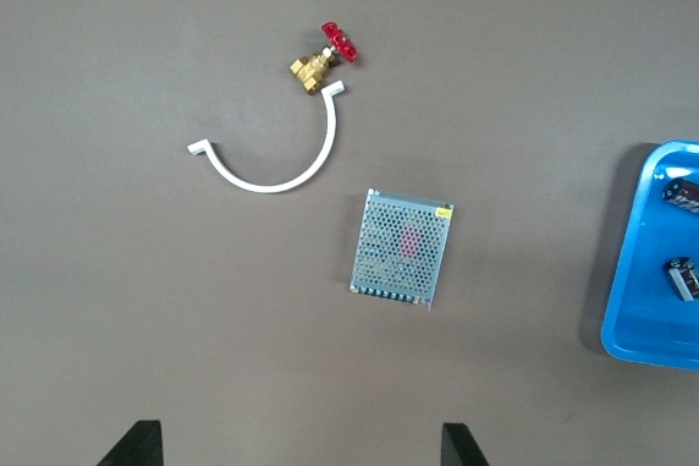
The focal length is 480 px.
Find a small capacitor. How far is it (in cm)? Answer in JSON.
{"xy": [682, 270], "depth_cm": 56.0}
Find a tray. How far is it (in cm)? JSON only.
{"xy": [651, 328], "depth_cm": 59.8}
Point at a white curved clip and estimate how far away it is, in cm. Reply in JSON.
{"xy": [201, 147], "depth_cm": 56.1}
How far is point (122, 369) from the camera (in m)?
0.647
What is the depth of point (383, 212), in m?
0.553
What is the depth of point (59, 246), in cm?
61.8
